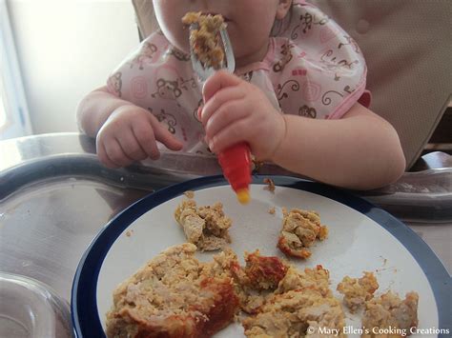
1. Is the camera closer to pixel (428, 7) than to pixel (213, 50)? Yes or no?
No.
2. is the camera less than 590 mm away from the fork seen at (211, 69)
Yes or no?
Yes.
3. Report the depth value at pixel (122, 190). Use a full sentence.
Pixel (122, 190) appears at a camera distance of 461 mm.
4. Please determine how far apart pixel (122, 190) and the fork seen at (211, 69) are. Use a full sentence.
The Euclidean distance from pixel (122, 190) to the fork seen at (211, 69) measures 105 mm.
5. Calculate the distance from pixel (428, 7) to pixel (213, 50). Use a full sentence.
Measured in 3D, the distance from pixel (428, 7) to pixel (213, 50) is 180 mm.
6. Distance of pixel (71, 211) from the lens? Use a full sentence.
Relative to the camera, pixel (71, 211) sits at a depth of 442 mm.
